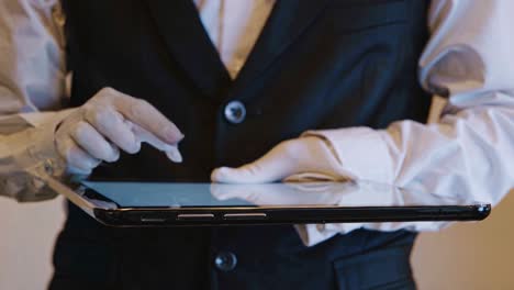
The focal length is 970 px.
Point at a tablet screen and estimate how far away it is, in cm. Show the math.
Location: (267, 194)
Edge pixels: (86, 194), (468, 201)
Size in the image = sqrt((468 - 86)^2 + (201 - 194)^2) = 382 px
Real size: about 23.1 cm
Distance from the camera = focal length * real size / size in the image = 970 * 23.1 / 382 = 58.7 cm
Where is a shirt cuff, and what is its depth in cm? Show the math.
Location: (359, 152)
Edge pixels: (308, 131), (393, 173)
Size in the image = sqrt((393 - 308)^2 + (173 - 131)^2) = 95 px
Real size: about 6.7 cm
Distance from the camera = focal length * real size / size in the image = 970 * 6.7 / 95 = 68.4 cm
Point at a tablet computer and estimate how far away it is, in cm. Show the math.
Location: (258, 204)
Edge pixels: (51, 185), (489, 208)
Size in the image = sqrt((489 - 51)^2 + (208 - 185)^2) = 439 px
Real size: about 25.1 cm
Distance from the camera = focal length * real size / size in the image = 970 * 25.1 / 439 = 55.5 cm
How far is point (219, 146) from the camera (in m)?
0.71
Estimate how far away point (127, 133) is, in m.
0.63
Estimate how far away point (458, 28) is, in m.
0.72
